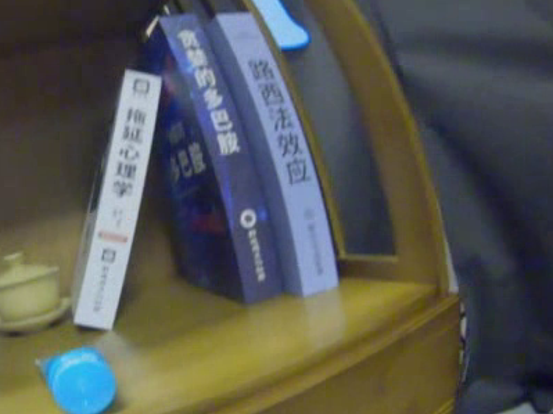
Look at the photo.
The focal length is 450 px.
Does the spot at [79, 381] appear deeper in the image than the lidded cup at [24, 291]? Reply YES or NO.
NO
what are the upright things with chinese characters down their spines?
three books
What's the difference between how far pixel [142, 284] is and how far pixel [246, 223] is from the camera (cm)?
15.0 cm
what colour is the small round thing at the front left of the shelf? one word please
blue
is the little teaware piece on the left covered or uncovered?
it's covered, with its lid on.
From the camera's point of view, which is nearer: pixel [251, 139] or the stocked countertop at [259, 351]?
the stocked countertop at [259, 351]
